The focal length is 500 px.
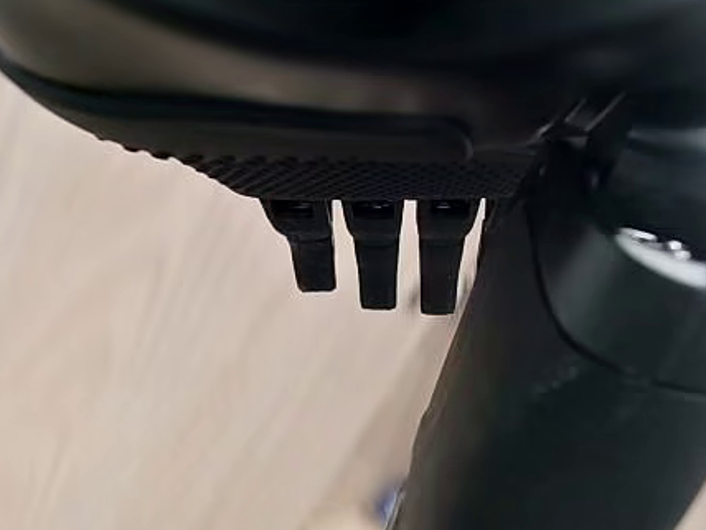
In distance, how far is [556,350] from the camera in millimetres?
61

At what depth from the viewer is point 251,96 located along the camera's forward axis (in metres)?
0.06

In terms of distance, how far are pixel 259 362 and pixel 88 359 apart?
10.1 cm

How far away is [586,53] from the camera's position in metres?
0.05

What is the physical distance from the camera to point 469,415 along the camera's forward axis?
74 millimetres

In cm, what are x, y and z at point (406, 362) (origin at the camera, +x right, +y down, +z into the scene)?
(4.8, 8.7, 44.0)

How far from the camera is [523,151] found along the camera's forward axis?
6.4 centimetres

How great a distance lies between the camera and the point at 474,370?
0.237 ft

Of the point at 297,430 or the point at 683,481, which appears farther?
the point at 297,430

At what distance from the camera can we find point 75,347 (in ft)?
0.97

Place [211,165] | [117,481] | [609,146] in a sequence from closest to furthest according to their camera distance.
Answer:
1. [609,146]
2. [211,165]
3. [117,481]

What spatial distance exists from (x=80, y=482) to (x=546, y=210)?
358mm

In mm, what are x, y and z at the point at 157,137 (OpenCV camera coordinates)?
(-24, -16, 69)

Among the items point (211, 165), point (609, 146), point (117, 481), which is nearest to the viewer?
point (609, 146)

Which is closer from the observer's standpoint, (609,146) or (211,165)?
(609,146)

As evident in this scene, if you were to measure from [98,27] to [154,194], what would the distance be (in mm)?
242

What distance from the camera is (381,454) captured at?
47.7 cm

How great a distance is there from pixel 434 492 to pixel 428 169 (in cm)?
5.4

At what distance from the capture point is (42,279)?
0.28 metres

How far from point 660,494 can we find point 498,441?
23 millimetres

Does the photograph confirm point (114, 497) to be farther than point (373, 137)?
Yes

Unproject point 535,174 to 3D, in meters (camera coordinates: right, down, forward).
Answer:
(0.024, -0.012, 0.063)

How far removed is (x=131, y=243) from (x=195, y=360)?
0.09m
